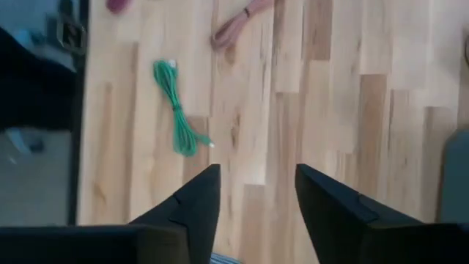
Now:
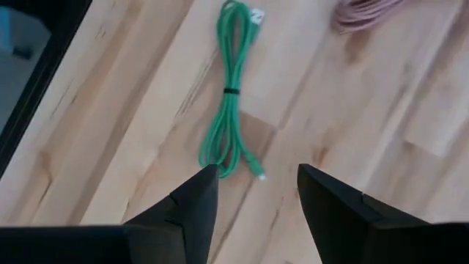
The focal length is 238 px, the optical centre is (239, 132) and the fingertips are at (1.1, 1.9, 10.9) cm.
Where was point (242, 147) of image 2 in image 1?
[194, 134]
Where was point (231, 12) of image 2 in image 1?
[159, 70]
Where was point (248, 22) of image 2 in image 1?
[169, 71]
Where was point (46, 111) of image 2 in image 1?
[87, 161]
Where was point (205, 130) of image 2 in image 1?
[172, 134]
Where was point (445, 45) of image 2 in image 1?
[274, 33]
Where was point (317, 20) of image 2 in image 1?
[203, 50]
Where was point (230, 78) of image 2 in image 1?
[172, 102]
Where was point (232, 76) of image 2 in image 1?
[173, 100]
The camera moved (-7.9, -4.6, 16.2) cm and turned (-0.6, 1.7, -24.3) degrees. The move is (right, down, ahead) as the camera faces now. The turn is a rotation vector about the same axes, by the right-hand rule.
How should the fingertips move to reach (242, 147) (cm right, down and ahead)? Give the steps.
Same point in image 1: (194, 134)
Lens distortion: small
Without the rotation = (194, 134) rotated by (0.6, -1.7, 24.3) degrees = (191, 111)
Parallax in x = 191 - 242 = -51 px
Pixels from centre = 191 - 239 = -48 px
Depth = (focal length * move right - pixels from centre * move ahead) / parallax = (238 * (-7.9) - (-48) * 16.2) / (-51) = (-1880.2 - (-777.6)) / (-51) = -1102.6 / (-51) = 21.6 cm
Right of the camera = (x - centre x) * depth / focal length = (242 - 239) * 21.6 / 238 = 0.3 cm
Down from the camera = (y - centre y) * depth / focal length = (147 - 132) * 21.6 / 238 = 1.4 cm
From the fingertips = (right, down, depth) - fingertips = (0.3, 1.4, 21.6) - (1.1, 1.9, 10.9) = (-0.8, -0.5, 10.7) cm
Would closing now pinch that exact spot? no
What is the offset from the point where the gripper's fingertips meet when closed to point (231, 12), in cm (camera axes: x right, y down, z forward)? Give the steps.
Same point in image 1: (159, 70)
Lens distortion: small
Without the rotation = (159, 70) rotated by (0.6, -1.7, 24.3) degrees = (185, 38)
Parallax in x = 185 - 231 = -46 px
Pixels from centre = 185 - 239 = -54 px
Depth = (focal length * move right - pixels from centre * move ahead) / parallax = (238 * (-7.9) - (-54) * 16.2) / (-46) = (-1880.2 - (-874.8)) / (-46) = -1005.4 / (-46) = 21.9 cm
Right of the camera = (x - centre x) * depth / focal length = (231 - 239) * 21.9 / 238 = -0.7 cm
Down from the camera = (y - centre y) * depth / focal length = (12 - 132) * 21.9 / 238 = -11.0 cm
From the fingertips = (right, down, depth) - fingertips = (-0.7, -11.0, 21.9) - (1.1, 1.9, 10.9) = (-1.8, -12.9, 11.0) cm
Would closing now pinch that exact spot? no
